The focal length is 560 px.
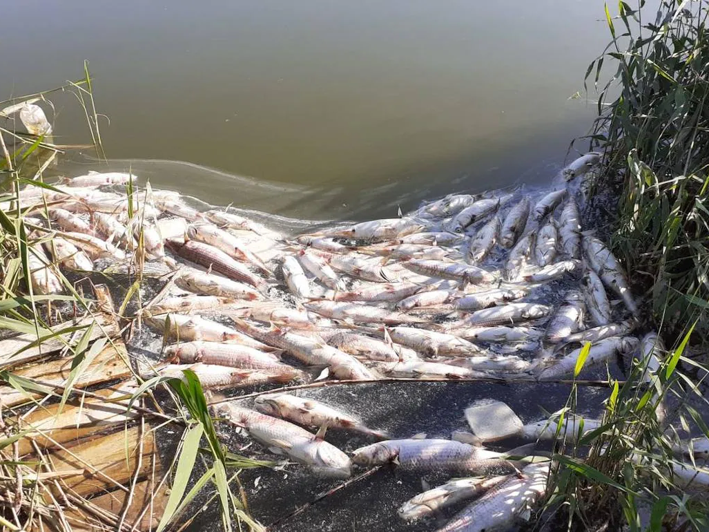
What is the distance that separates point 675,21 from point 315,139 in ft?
11.7

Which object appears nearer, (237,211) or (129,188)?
(129,188)

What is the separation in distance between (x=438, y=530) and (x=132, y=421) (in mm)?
1664

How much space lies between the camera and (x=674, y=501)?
6.83 ft

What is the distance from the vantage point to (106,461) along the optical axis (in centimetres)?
277

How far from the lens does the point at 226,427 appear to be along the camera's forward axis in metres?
3.06

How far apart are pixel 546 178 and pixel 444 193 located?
3.51ft

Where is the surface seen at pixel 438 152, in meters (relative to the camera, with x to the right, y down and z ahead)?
(0.92, -1.24, 6.17)

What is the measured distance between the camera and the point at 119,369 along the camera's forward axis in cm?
325

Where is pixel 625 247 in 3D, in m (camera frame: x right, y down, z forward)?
(1.90, -0.13, 4.00)

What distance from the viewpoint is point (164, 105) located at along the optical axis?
698cm

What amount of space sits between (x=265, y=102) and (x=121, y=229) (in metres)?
2.98

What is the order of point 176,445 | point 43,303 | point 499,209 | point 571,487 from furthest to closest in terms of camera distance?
1. point 499,209
2. point 43,303
3. point 176,445
4. point 571,487

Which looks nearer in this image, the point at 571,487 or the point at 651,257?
the point at 571,487

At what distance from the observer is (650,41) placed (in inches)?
163

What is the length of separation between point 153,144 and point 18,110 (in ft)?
5.76

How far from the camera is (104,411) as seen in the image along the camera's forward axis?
297cm

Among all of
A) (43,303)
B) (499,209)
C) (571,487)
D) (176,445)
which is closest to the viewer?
(571,487)

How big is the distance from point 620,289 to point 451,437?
179 centimetres

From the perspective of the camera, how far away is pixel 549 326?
380cm

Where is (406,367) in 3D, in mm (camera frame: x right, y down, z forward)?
(315, 622, 3440)

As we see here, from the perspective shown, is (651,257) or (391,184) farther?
(391,184)

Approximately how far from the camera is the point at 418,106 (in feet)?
22.4
